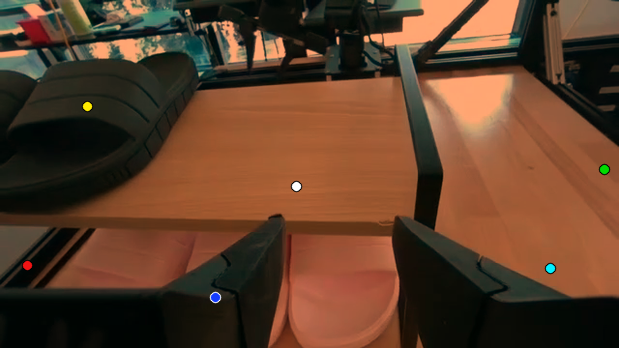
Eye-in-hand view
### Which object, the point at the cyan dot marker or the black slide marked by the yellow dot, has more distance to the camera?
the point at the cyan dot marker

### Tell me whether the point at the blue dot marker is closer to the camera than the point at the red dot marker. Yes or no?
yes

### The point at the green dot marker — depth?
381 millimetres

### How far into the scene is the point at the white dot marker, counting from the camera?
201 millimetres

